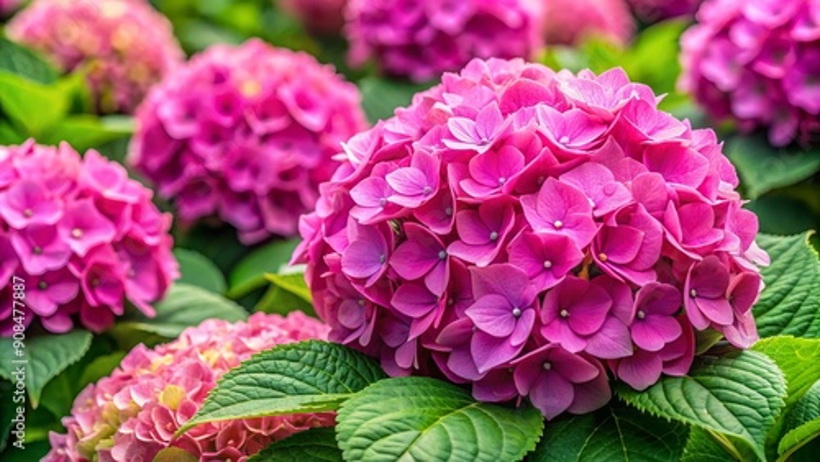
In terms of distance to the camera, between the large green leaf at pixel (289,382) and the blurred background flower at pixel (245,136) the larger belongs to the blurred background flower.
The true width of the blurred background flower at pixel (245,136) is 15.1 cm.
